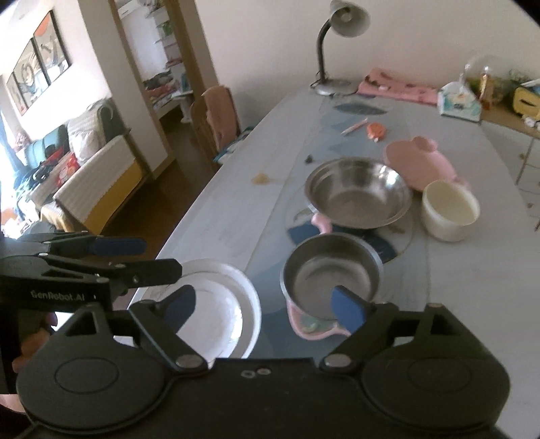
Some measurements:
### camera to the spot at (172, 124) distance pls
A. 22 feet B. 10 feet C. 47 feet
B. 10 feet

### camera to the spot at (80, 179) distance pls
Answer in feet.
4 feet

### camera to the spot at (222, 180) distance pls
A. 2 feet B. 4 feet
A. 2 feet

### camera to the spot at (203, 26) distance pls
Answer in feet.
3 feet

